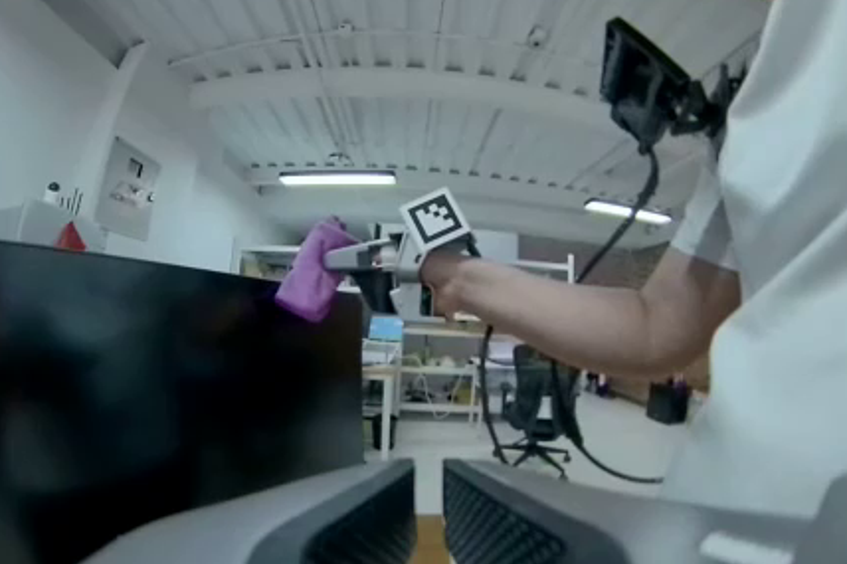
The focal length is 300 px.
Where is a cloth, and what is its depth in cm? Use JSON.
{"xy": [307, 270], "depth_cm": 37.6}
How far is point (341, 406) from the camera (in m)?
0.43
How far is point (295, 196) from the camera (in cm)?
339.3
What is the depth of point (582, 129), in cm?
208.2
